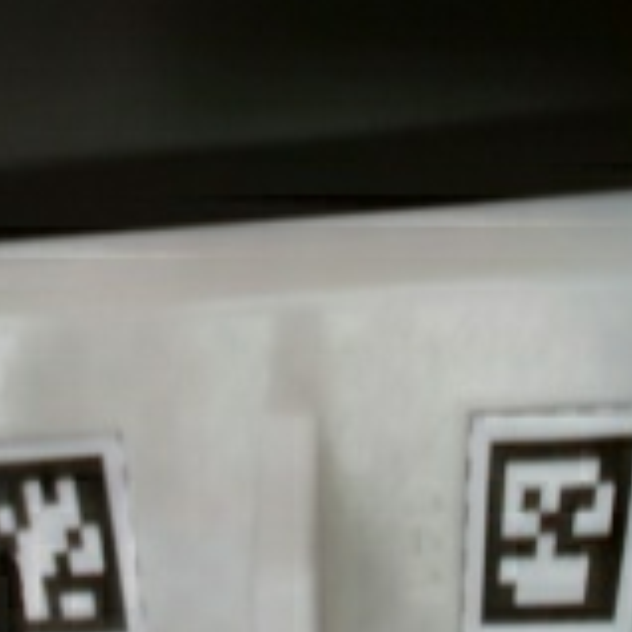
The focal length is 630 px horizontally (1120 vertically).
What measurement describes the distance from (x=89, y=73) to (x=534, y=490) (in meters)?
0.071

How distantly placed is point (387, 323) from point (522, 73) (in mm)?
27

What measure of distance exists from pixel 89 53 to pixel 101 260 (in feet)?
0.054

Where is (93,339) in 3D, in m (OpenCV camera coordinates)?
(-0.030, 0.002, 0.084)

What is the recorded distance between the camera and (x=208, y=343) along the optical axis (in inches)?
3.33

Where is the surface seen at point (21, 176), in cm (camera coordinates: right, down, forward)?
(-4.3, -1.2, 9.2)

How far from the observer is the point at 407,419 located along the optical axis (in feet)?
0.289

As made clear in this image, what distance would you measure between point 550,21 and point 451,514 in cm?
4.1

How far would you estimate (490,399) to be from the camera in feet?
0.286

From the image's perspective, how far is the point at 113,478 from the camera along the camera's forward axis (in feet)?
0.297

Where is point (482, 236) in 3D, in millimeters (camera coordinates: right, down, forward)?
(23, -6, 87)

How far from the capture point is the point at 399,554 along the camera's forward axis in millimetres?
95

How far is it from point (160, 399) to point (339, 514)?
0.027 metres

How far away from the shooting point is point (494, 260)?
0.084 metres

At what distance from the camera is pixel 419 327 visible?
84 mm

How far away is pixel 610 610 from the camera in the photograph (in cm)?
9.8

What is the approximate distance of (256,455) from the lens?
0.089 metres
